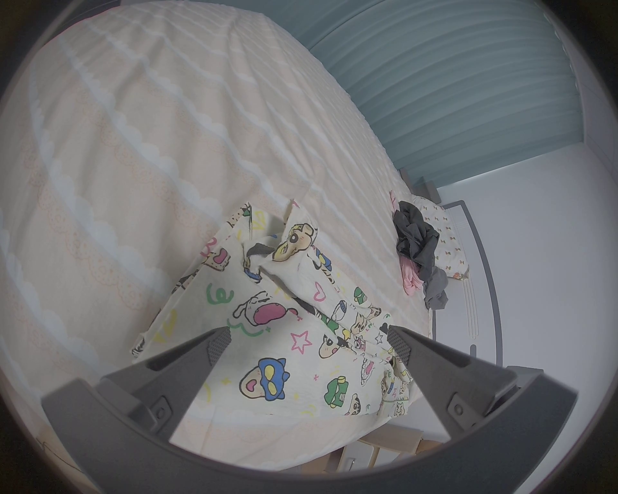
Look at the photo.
The picture puts point <429, 131> at a depth of 101.0 centimetres.
Seen from the camera, of point <422, 236> and point <284, 120> the further one is point <422, 236>.
Straight-line distance, point <284, 120> to point <297, 280>: 27.7 centimetres.
The real-world distance between point <429, 131> and point <192, 227> is approximately 170.0 centimetres.
Between point <313, 267> and point <312, 201>, the greater distance from the camera belongs to point <312, 201>.
In camera coordinates, point <192, 227> has a depth of 12.3 centimetres.
